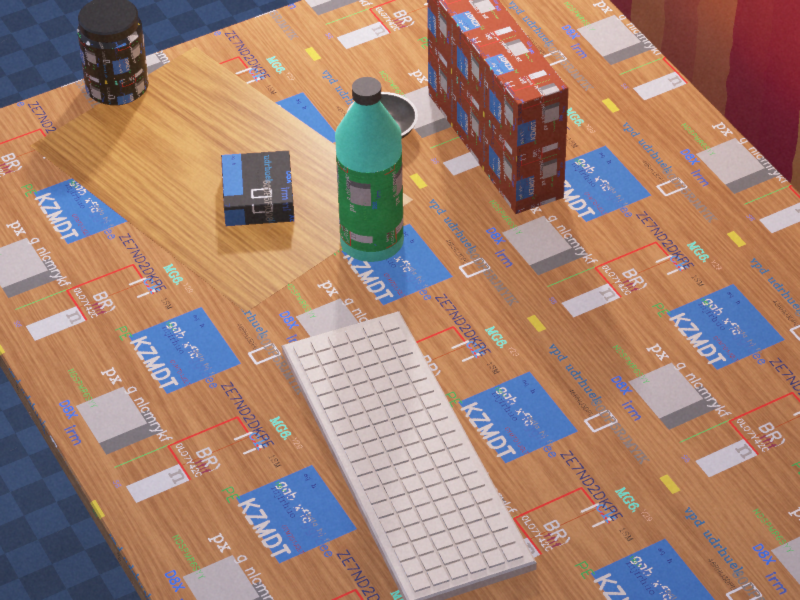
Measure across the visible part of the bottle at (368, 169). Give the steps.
Real span ≈ 6.6 cm
Edges: (337, 170), (401, 168)
Apparent span = √((401 - 337)² + (170 - 168)²) = 64 px
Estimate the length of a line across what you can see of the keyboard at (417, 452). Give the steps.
Real span ≈ 13.3 cm
Edges: (349, 487), (463, 430)
Apparent span = √((463 - 349)² + (487 - 430)²) = 127 px
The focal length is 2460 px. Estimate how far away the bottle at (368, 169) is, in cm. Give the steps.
Depth = focal length · real span / apparent span = 2460 · 6.6 / 64 = 253.7 cm
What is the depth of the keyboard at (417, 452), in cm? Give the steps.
Depth = focal length · real span / apparent span = 2460 · 13.3 / 127 = 257.6 cm
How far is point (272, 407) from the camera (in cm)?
248.8
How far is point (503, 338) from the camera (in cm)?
254.9
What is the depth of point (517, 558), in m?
2.329
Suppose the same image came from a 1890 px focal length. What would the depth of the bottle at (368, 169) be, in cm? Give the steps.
Depth = focal length · real span / apparent span = 1890 · 6.6 / 64 = 194.9 cm
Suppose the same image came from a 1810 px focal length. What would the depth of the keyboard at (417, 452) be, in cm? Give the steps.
Depth = focal length · real span / apparent span = 1810 · 13.3 / 127 = 189.6 cm
